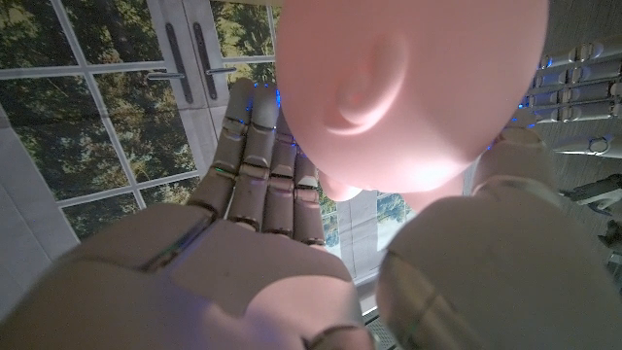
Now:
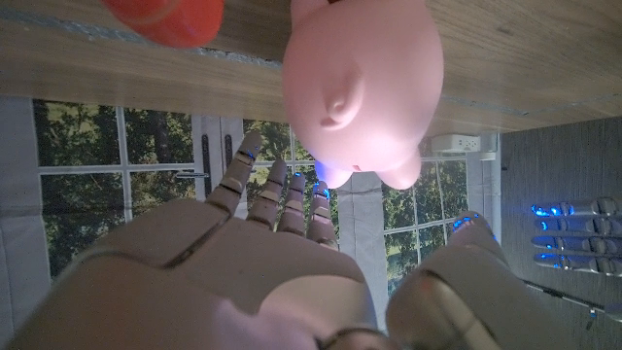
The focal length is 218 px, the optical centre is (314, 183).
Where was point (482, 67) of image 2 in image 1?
out of view
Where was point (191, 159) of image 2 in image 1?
[160, 56]
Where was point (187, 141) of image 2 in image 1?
[149, 32]
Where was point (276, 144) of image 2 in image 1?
[254, 34]
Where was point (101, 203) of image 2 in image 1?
[73, 112]
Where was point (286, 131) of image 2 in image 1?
[264, 17]
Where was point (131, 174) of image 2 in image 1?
[95, 77]
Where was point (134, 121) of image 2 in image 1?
[75, 5]
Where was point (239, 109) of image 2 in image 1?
out of view
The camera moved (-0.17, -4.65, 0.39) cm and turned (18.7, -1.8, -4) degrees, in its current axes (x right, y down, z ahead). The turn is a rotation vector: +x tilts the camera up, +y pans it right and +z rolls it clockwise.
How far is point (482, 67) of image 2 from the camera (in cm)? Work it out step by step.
Match in image 1: out of view, so can't triangulate
Depth by eye ≈ 26.2 cm
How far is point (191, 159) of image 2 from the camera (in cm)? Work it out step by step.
Match in image 1: (160, 56)
Lens distortion: small, but non-square pixels can throw off triangulation
Depth by eye ≈ 44.8 cm
